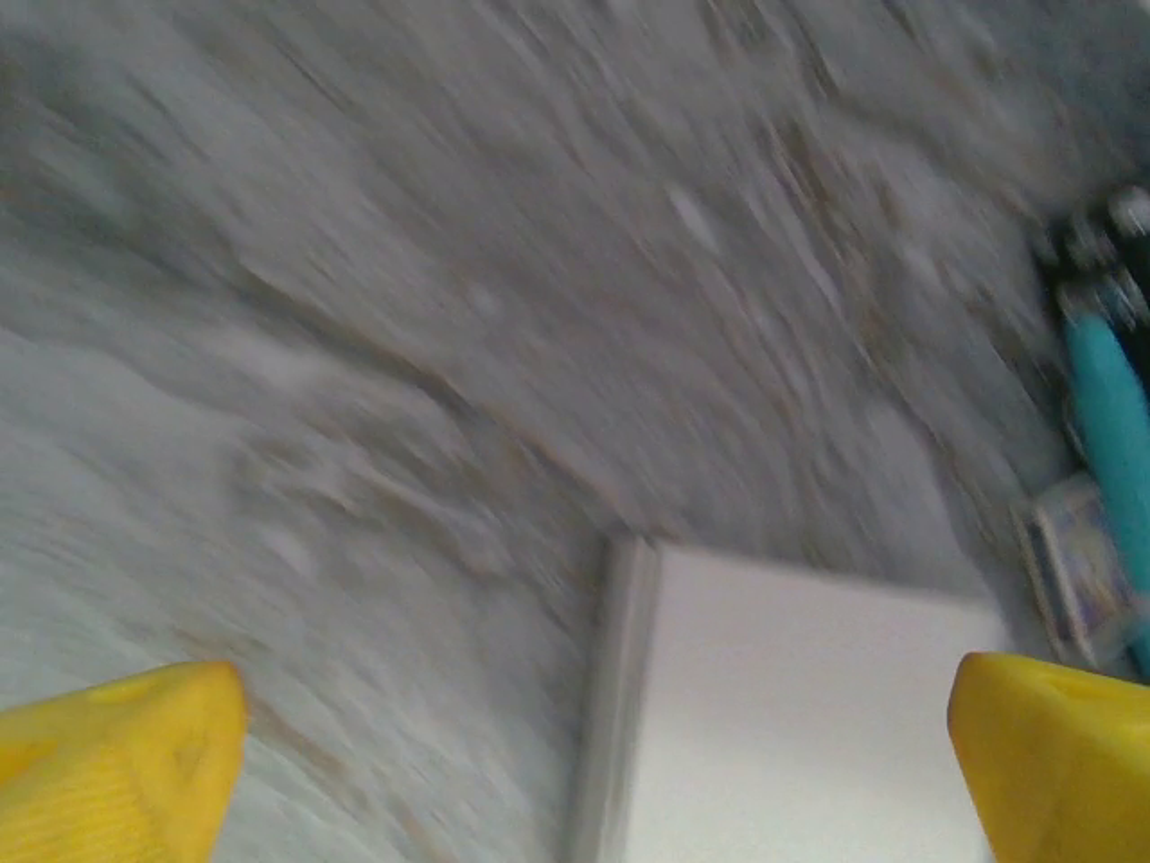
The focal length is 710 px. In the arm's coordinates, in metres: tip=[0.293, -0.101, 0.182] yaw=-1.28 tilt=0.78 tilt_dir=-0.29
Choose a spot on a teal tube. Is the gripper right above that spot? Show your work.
Teal tube: pixel (1111, 409)
Spot straight below the gripper: (360, 614)
Offset right in the picture ≈ 0.397 m
Offset up in the picture ≈ 0.102 m
Picture right, in the arm's axes = (cos(yaw), sin(yaw)) = (cos(-1.28), sin(-1.28)) = (0.287, -0.958)
Picture up, in the arm's axes = (-sin(yaw), cos(yaw)) = (0.958, 0.287)
Move = offset right × picture right + offset up × picture up = 0.397 × (0.287, -0.958) + 0.102 × (0.958, 0.287) = (0.212, -0.351) m
Goal = tip + move = (0.293, -0.101) + (0.212, -0.351) = (0.505, -0.452) m
Length of the move = √(0.212² + (-0.351)²) = 0.410 m
Lined up (within 0.02 m)? 0.410 ≥ 0.02, so no
